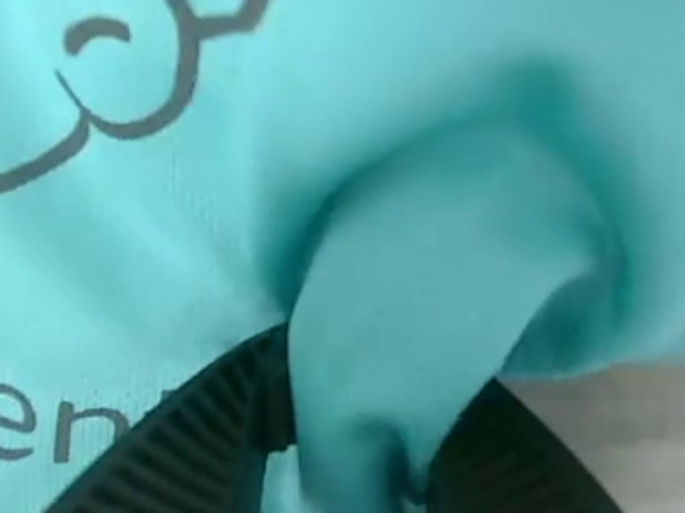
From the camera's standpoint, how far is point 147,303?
0.14 metres

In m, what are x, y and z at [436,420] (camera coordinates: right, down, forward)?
(0.013, 0.023, 0.114)

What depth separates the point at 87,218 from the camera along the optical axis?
0.14 m

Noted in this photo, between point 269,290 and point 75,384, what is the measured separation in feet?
0.13

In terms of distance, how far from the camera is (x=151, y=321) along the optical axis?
5.52 inches

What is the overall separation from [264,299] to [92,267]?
3.0cm

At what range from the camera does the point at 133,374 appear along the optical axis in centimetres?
14.3

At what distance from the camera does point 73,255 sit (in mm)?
138

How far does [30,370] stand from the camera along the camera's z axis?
0.475 ft

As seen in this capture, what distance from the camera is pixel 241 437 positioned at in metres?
0.11

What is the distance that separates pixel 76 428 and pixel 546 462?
0.285 feet

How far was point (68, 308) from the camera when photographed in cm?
14.1

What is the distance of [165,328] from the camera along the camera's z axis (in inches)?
5.52

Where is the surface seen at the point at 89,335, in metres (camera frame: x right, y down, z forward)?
(-0.043, 0.013, 0.142)

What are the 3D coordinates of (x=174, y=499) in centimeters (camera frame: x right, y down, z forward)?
(-1.9, 2.8, 9.4)
